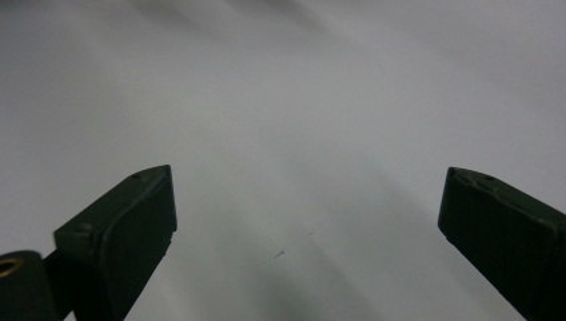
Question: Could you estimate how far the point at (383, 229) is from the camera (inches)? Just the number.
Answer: 5.9

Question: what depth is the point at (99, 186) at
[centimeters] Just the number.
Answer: 16.4

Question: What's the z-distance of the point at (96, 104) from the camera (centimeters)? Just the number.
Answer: 19.7

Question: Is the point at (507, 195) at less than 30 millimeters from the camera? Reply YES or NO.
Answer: NO.

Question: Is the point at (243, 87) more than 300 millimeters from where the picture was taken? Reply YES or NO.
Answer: NO.

